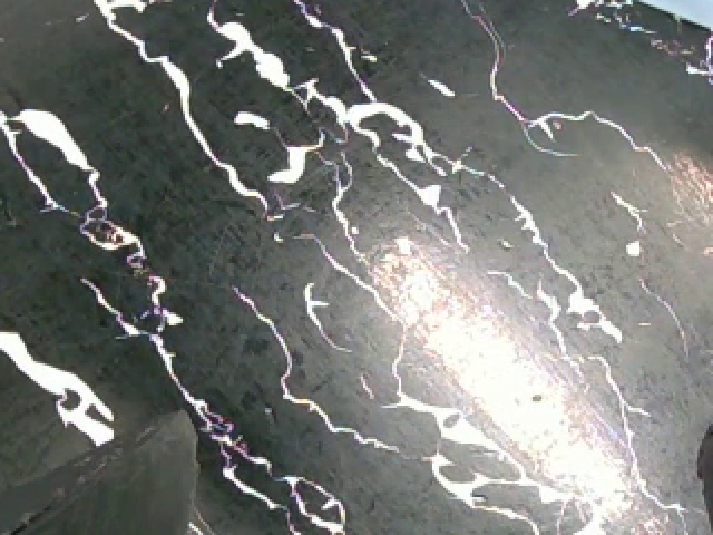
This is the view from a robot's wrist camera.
measured depth of pixel <257, 366>: 12 inches
dist pixel <357, 484> to pixel <34, 435>: 4 inches
Distance (pixel <257, 366>, pixel <538, 101>): 6 inches
